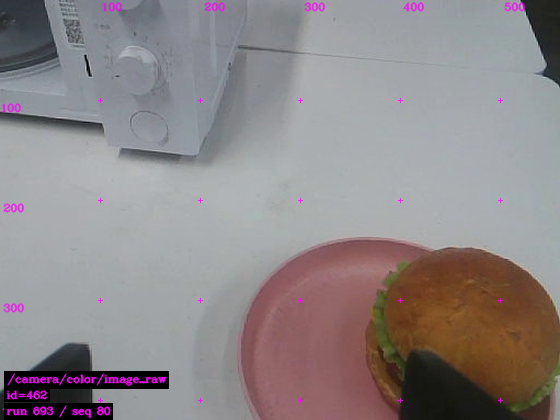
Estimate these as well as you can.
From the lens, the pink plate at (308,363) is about 40 centimeters away.
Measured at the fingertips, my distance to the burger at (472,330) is 23 centimeters.
